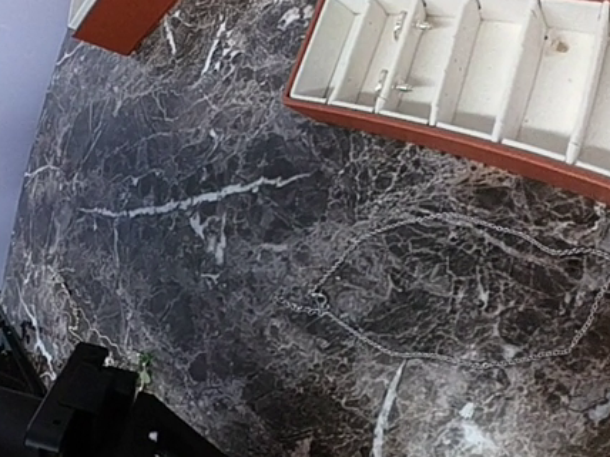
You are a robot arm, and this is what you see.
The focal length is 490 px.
Comparing pixel x=577, y=268 with pixel x=217, y=264, the object at greater depth is pixel x=217, y=264.
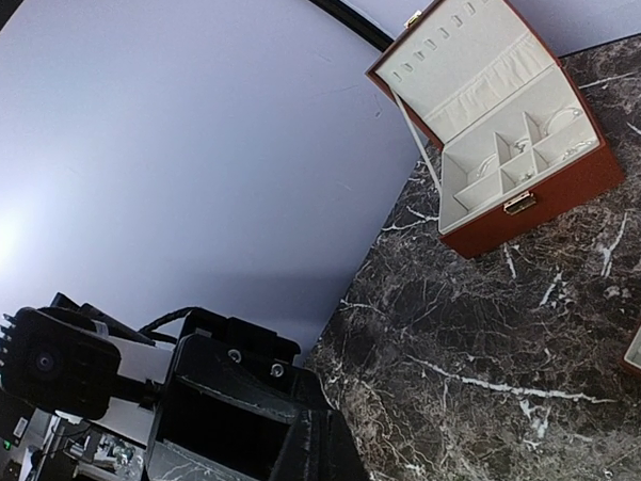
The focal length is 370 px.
Comparing pixel x=475, y=421 with pixel x=62, y=126, the object at greater depth is pixel x=62, y=126.
